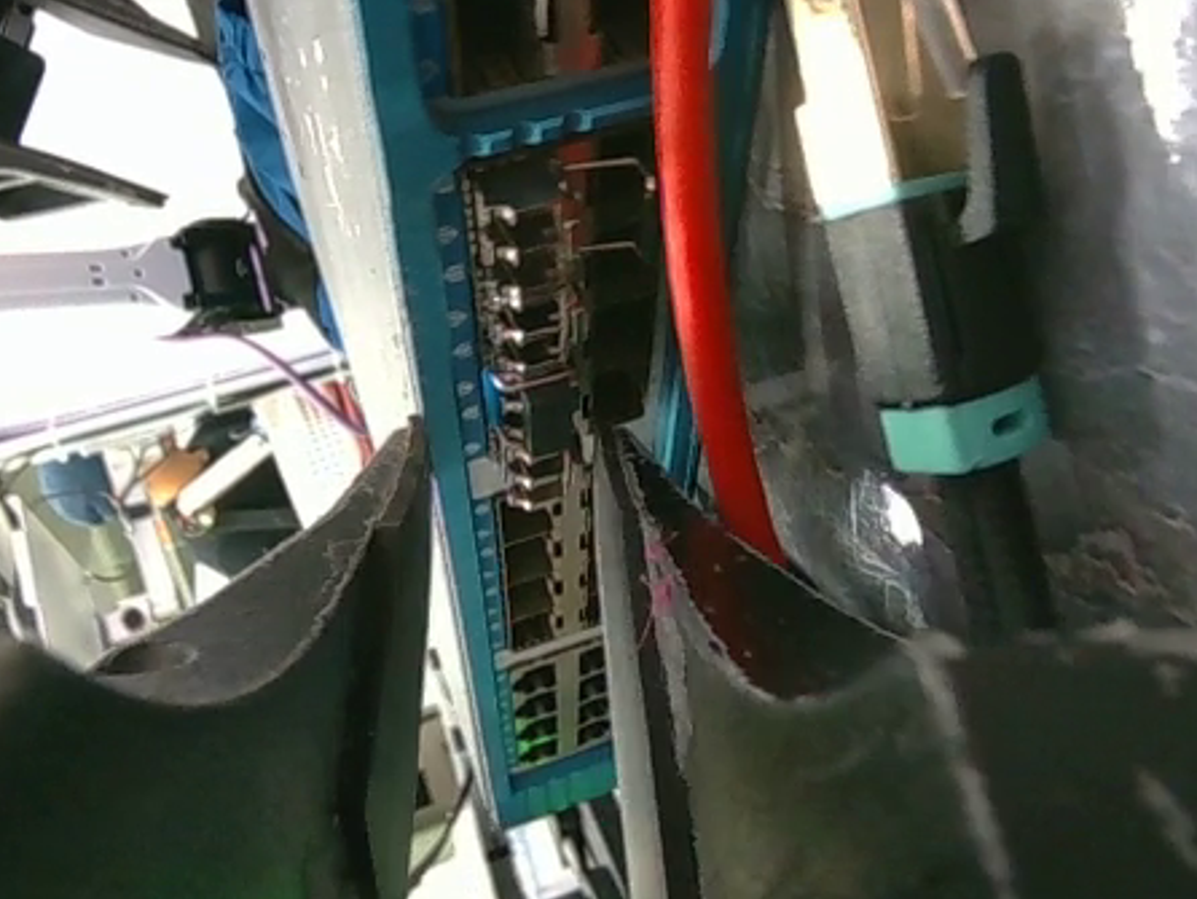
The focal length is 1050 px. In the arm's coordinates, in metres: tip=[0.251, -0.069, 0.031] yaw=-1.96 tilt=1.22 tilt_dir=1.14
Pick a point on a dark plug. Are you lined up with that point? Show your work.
Dark plug: pixel (613, 301)
Where the gripper would land if it went straight down: (517, 454)
Error right in the picture ≈ -0.001 m
Error up in the picture ≈ 0.028 m
Picture right, in the arm's axes = (cos(yaw), sin(yaw)) = (cos(-1.96), sin(-1.96)) = (-0.379, -0.925)
Picture up, in the arm's axes = (-sin(yaw), cos(yaw)) = (0.925, -0.379)
Move = error right · picture right + error up · picture up = -0.001 · (-0.379, -0.925) + 0.028 · (0.925, -0.379) = (0.026, -0.010) m
Target = tip + move = (0.251, -0.069) + (0.026, -0.010) = (0.277, -0.079) m
Length of the move = √(0.026² + (-0.010)²) = 0.028 m
Lined up (within 0.02 m)? 0.028 ≥ 0.02, so no
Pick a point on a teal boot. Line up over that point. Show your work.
Teal boot: pixel (967, 430)
Where the gripper would land if it went straight down: (517, 454)
Error right in the picture ≈ 0.048 m
Error up in the picture ≈ 0.060 m
Picture right, in the arm's axes = (cos(yaw), sin(yaw)) = (cos(-1.96), sin(-1.96)) = (-0.379, -0.925)
Picture up, in the arm's axes = (-sin(yaw), cos(yaw)) = (0.925, -0.379)
Move = error right · picture right + error up · picture up = 0.048 · (-0.379, -0.925) + 0.060 · (0.925, -0.379) = (0.037, -0.067) m
Target = tip + move = (0.251, -0.069) + (0.037, -0.067) = (0.288, -0.136) m
Length of the move = √(0.037² + (-0.067)²) = 0.077 m
Lined up before moving (within 0.02 m)? 0.077 ≥ 0.02, so no
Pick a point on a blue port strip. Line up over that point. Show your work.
Blue port strip: pixel (524, 280)
Where the gripper would land if it went straight down: (517, 454)
Error right in the picture ≈ 0.002 m
Error up in the picture ≈ 0.038 m
Picture right, in the arm's axes = (cos(yaw), sin(yaw)) = (cos(-1.96), sin(-1.96)) = (-0.379, -0.925)
Picture up, in the arm's axes = (-sin(yaw), cos(yaw)) = (0.925, -0.379)
Move = error right · picture right + error up · picture up = 0.002 · (-0.379, -0.925) + 0.038 · (0.925, -0.379) = (0.034, -0.016) m
Target = tip + move = (0.251, -0.069) + (0.034, -0.016) = (0.285, -0.085) m
Length of the move = √(0.034² + (-0.016)²) = 0.038 m
Lined up before moving (within 0.02 m)? 0.038 ≥ 0.02, so no
